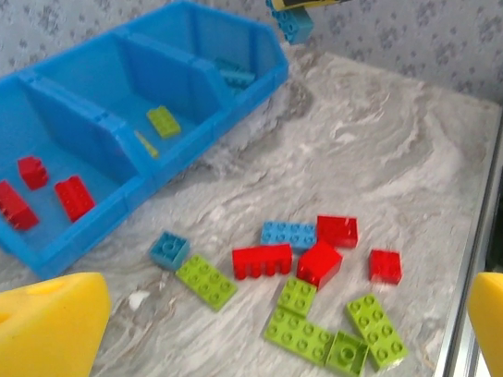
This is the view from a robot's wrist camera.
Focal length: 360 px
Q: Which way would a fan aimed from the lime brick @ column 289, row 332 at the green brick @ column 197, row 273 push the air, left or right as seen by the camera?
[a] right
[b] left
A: [b] left
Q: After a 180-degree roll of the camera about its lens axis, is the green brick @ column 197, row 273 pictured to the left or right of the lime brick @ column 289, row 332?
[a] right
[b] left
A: [a] right
